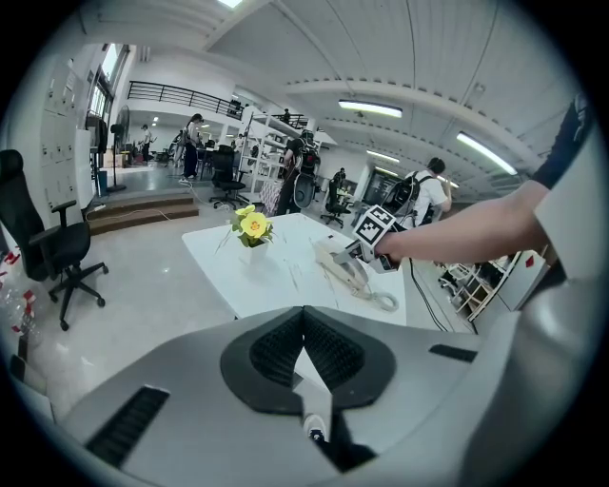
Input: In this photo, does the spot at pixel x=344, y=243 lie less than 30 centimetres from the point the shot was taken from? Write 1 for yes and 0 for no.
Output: 0
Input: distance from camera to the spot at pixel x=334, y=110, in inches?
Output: 122 inches
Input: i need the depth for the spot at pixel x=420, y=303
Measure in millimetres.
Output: 1616 millimetres
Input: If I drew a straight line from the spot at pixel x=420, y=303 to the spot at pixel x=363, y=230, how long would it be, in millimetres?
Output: 2195 millimetres
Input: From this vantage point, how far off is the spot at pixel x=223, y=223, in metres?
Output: 2.05 metres
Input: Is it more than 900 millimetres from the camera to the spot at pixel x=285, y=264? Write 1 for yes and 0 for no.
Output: 0
